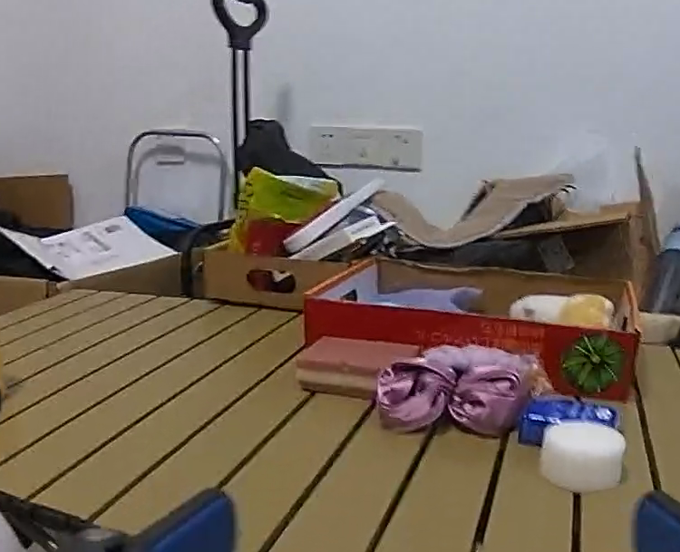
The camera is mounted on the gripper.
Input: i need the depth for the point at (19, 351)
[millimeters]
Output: 738 mm from the camera.
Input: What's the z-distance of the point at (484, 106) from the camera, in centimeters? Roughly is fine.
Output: Roughly 135 cm from the viewpoint.
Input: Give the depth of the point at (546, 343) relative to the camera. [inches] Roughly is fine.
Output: Somewhere near 23 in.
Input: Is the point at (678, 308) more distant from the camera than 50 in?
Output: No
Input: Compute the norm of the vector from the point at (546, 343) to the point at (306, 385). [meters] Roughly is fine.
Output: About 0.22 m, straight-line.
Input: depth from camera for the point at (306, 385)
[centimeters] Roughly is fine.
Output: The depth is 62 cm.
